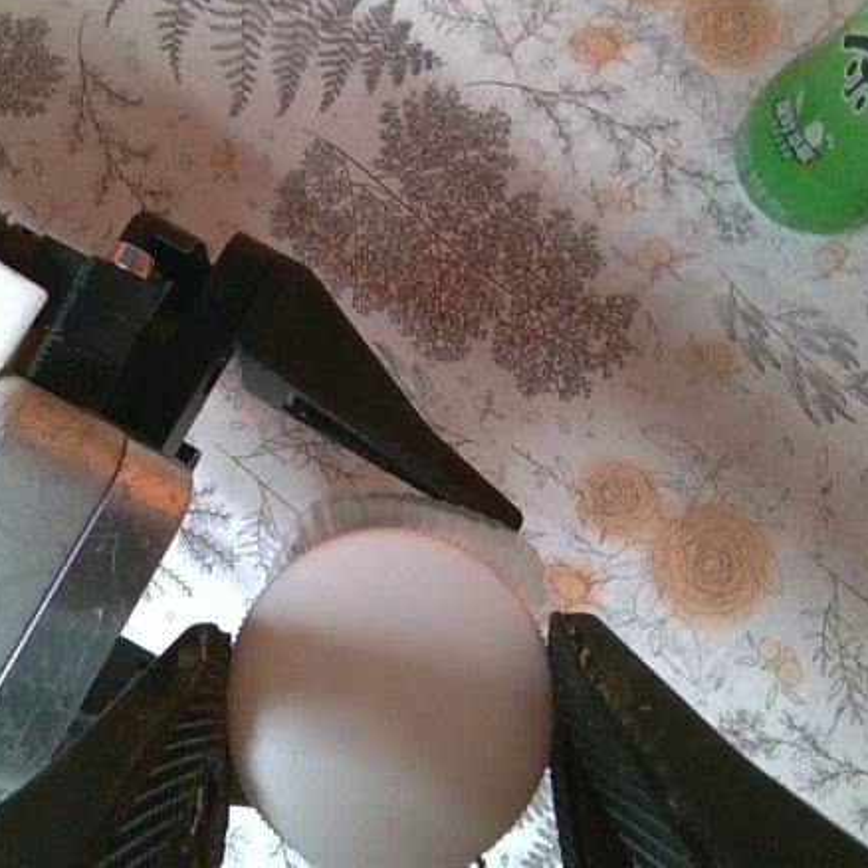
Prompt: Sideways distance, fingertips to the green bottle at column 855, row 125?
1) left: 0.148m
2) right: 0.148m
Response: 2

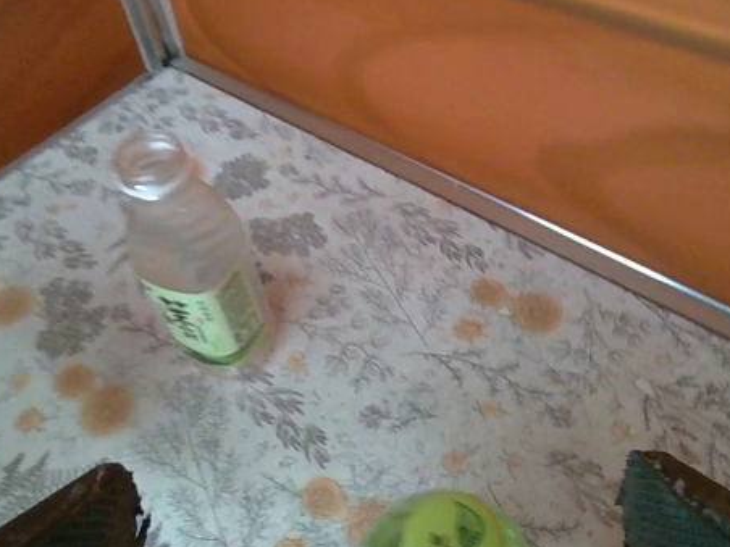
Prompt: Sideways distance, fingertips to the yellow-green cap at column 451, row 546?
1) left: 0.021m
2) right: 0.021m
Response: 2

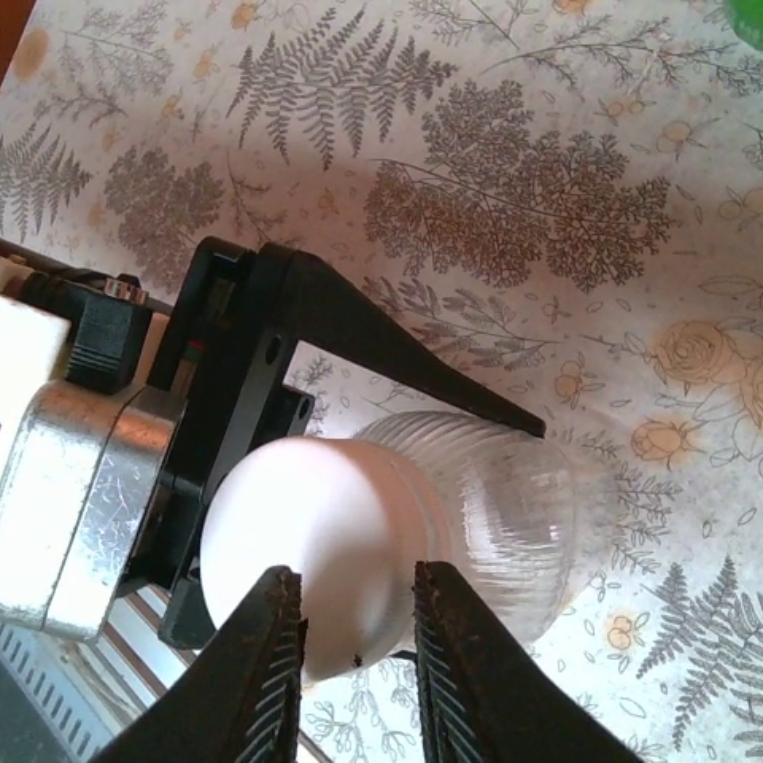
Prompt: Sideways distance, fingertips to the white cap at column 344, row 512? Report lengths in metres.
Response: left: 0.003m

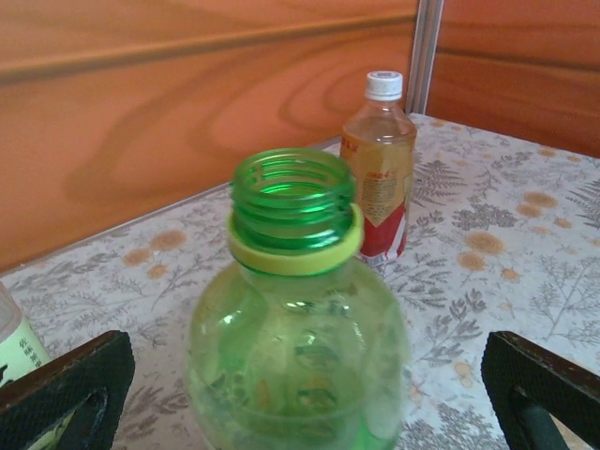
Prompt: Sideways distance, fingertips to the white cap at column 384, row 83?
1) right: 0.063m
2) left: 0.063m
Response: 1

